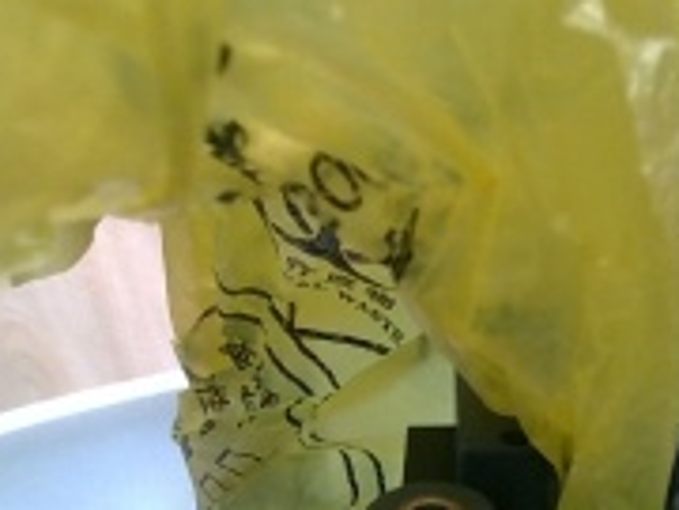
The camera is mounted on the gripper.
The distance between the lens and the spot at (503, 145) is 7.4cm.
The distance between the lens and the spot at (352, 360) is 10.8cm.
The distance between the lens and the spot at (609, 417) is 7.0cm.
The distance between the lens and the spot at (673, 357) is 6.8cm.
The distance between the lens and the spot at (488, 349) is 7.9cm.
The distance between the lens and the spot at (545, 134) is 7.1cm.
